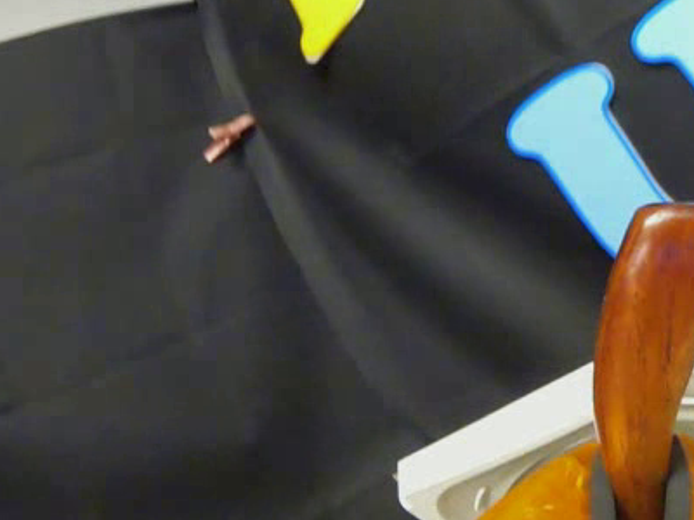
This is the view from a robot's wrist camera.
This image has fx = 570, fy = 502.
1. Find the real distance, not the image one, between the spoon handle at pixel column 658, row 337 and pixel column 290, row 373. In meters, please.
0.967 m
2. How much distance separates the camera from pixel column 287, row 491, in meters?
1.082 m
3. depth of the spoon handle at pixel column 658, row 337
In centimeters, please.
8.9 cm
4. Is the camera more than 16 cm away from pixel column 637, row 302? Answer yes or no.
no
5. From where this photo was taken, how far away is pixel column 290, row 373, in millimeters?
1016 mm
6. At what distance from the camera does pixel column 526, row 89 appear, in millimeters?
588 mm
